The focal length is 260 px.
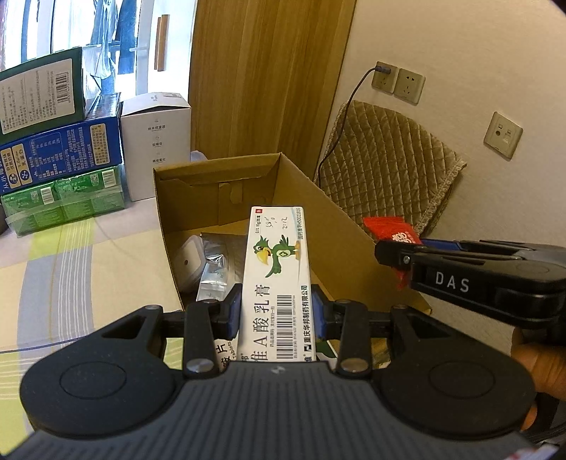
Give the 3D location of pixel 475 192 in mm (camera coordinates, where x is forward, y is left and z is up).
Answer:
(522, -495, 83)

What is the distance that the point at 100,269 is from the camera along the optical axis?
1.128ft

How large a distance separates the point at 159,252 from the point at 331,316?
0.364 metres

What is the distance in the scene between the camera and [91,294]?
306 mm

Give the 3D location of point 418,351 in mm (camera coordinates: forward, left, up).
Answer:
(60, -39, -35)

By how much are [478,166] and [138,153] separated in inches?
29.51

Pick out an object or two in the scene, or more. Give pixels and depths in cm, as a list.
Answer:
- white ointment box (276,283): 14.4 cm
- cardboard box (340,227): 33.4 cm
- stacked boxes (60,141): 30.9 cm

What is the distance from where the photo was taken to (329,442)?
3.7 cm

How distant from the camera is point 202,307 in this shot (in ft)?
0.309

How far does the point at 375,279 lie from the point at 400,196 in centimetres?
43.5

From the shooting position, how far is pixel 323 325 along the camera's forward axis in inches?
3.99

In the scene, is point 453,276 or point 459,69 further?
point 459,69

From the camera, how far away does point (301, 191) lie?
39.8 cm

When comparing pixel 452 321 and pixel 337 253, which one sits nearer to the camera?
pixel 337 253

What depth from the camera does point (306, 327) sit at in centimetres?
12.5

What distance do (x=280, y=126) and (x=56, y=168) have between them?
0.643 m

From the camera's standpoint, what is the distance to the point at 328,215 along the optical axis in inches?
13.83

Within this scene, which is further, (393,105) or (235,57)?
(393,105)
